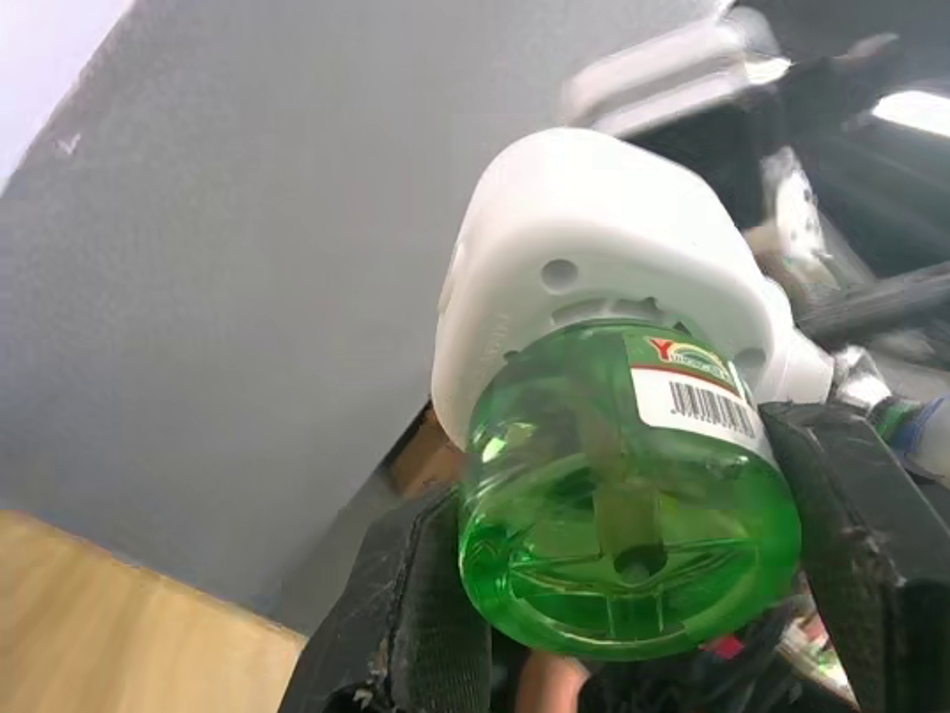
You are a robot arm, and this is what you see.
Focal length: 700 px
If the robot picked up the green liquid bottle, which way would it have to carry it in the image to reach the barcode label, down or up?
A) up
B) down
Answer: A
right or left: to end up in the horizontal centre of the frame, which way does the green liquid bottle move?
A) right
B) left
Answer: B
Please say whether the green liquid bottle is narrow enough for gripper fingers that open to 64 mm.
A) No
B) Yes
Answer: B
